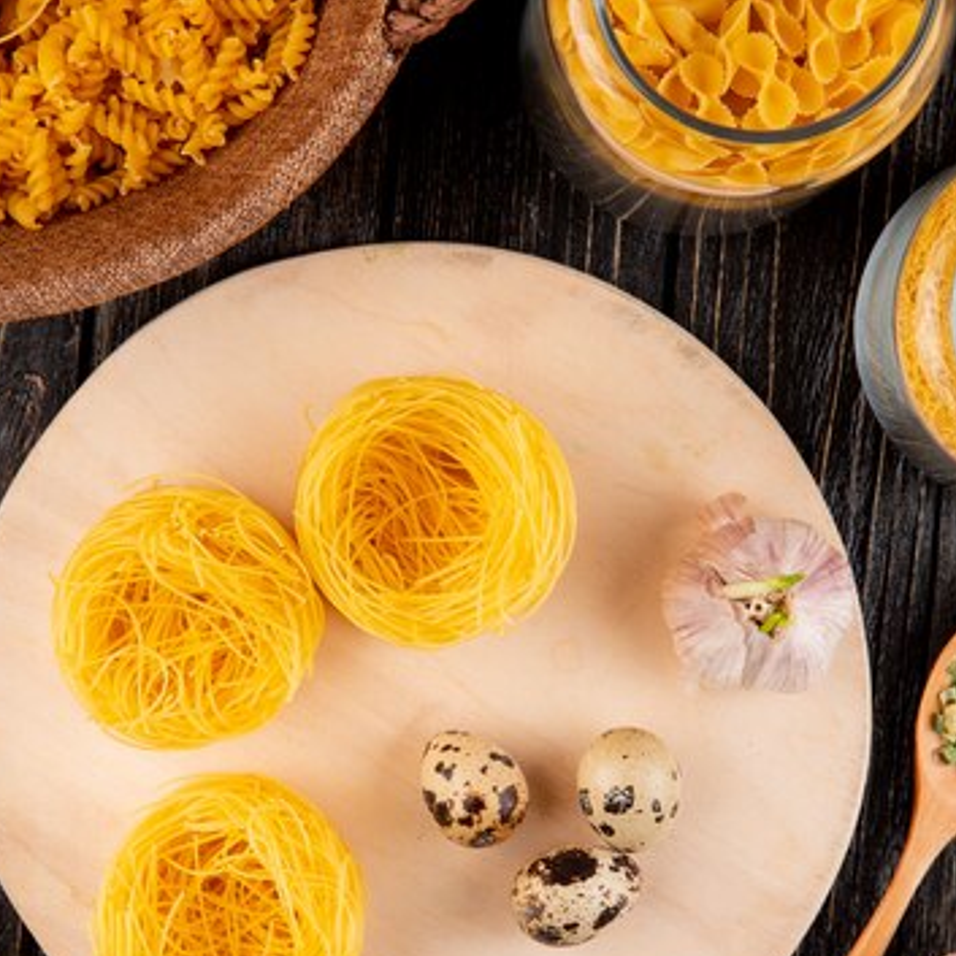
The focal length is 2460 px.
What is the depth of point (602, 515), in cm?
64.2
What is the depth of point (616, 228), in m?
0.654
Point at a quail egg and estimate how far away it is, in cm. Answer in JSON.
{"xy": [572, 895], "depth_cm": 61.3}
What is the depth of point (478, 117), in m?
0.650
